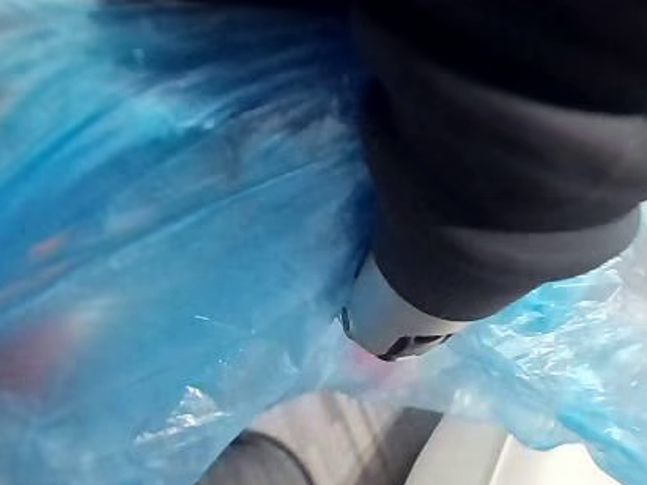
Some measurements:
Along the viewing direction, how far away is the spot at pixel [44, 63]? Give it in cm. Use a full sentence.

In camera coordinates, the spot at pixel [44, 63] has a depth of 8.6 cm.

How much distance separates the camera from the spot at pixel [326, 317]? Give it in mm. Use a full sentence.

The spot at pixel [326, 317] appears at a camera distance of 104 mm.

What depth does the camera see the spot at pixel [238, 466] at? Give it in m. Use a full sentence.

From the viewpoint of this photo, the spot at pixel [238, 466] is 0.702 m away.

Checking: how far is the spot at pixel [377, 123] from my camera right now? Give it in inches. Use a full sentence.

The spot at pixel [377, 123] sits 2.7 in from the camera.

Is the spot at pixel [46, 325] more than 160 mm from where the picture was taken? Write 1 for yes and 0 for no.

0

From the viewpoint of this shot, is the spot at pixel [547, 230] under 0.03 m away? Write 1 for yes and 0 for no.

0

